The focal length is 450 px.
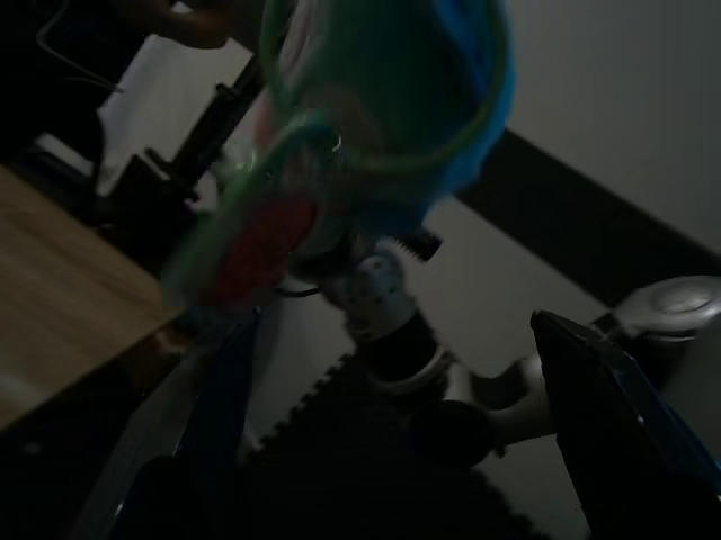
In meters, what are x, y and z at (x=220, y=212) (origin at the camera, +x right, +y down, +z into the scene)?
(-0.030, -0.013, 0.095)

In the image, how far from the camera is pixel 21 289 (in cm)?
31.7

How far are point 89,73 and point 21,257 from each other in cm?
62.7

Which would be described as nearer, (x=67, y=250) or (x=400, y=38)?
(x=400, y=38)

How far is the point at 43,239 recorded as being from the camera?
0.39 metres

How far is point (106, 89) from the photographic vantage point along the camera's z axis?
857mm

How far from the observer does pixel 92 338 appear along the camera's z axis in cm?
32.4

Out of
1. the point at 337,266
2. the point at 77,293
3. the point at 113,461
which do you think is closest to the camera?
the point at 113,461

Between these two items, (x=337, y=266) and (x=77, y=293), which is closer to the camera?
(x=337, y=266)

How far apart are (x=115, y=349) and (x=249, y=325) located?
0.939ft

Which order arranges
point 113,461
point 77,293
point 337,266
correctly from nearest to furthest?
point 113,461 < point 337,266 < point 77,293

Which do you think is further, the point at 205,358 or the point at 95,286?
the point at 95,286

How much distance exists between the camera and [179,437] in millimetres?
65

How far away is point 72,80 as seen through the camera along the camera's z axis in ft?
2.59

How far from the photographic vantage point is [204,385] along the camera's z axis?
2.94 inches

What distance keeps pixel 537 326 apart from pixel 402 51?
70 millimetres

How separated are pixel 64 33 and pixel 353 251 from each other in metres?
0.83

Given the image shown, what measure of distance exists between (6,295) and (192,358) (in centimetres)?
30.8

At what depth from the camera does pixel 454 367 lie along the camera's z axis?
355mm

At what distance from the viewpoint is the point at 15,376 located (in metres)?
0.26

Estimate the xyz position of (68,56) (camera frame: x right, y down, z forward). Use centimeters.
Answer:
(-51.6, -38.0, 77.5)

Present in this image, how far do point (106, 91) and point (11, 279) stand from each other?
2.288 feet

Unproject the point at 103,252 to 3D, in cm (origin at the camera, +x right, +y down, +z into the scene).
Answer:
(-25.1, -2.1, 43.1)
